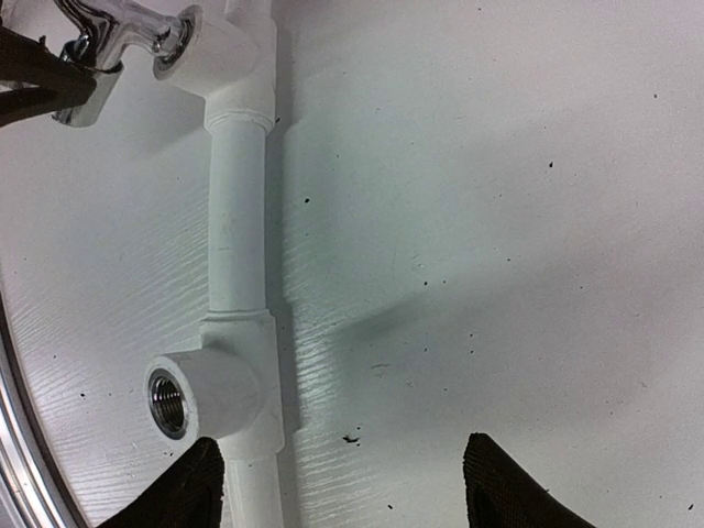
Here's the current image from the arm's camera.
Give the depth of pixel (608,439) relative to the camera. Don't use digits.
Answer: fifteen centimetres
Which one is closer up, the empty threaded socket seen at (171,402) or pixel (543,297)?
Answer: the empty threaded socket seen at (171,402)
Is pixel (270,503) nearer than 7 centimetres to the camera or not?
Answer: no
